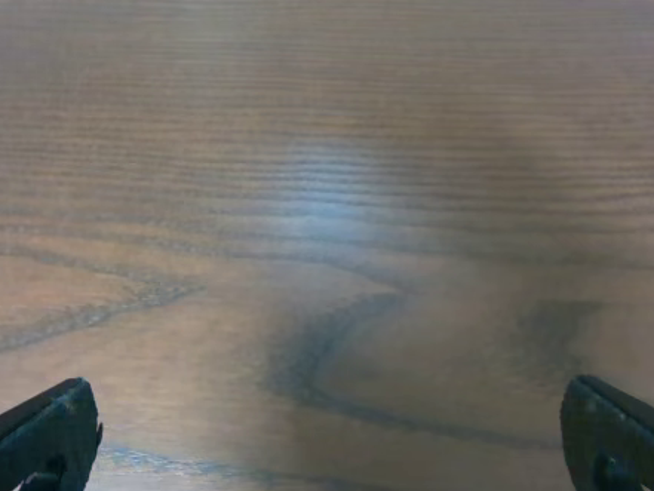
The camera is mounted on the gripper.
please estimate depth for the point at <143, 249>
Answer in millimetres.
Answer:
approximately 195 mm
What's the camera depth reading for the point at <341, 147>, in millimetres?
Answer:
approximately 219 mm
Can you tell how far the point at <390, 200> is from the camera, in millimetres?
Answer:
approximately 208 mm
Are the camera and the point at <272, 3> separated by more than 600 mm?
Answer:
no
how far is it the point at <390, 200> to the point at <143, 249>
Answer in millimetres.
Answer:
approximately 105 mm
What's the camera's distance to the point at <556, 143>, in millimetres?
Answer:
approximately 223 mm
Distance of the point at <156, 399> from the lens, in millimetres?
Answer:
approximately 171 mm
Need depth of the point at <583, 341> from the camera. Answer in millimetres.
Answer:
approximately 184 mm
